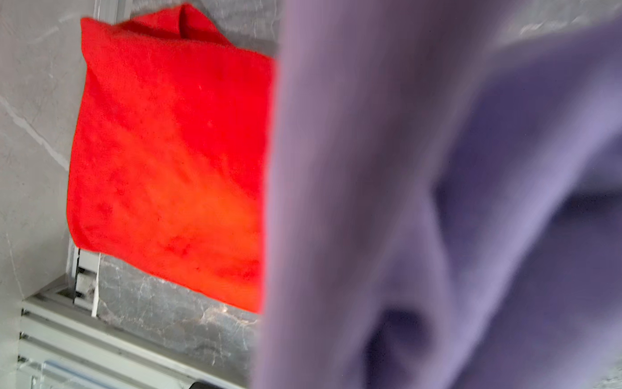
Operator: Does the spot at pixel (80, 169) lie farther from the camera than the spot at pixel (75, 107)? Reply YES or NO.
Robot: NO
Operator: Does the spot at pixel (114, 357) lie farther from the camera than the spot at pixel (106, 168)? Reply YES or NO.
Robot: YES
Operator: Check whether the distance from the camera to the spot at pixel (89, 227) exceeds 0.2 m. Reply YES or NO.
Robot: YES
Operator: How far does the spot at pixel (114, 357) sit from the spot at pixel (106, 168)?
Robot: 0.207 m
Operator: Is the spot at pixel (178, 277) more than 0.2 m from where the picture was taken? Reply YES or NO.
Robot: YES
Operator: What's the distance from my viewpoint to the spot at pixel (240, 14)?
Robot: 0.277 m
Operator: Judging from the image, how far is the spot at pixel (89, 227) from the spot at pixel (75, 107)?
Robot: 0.153 m
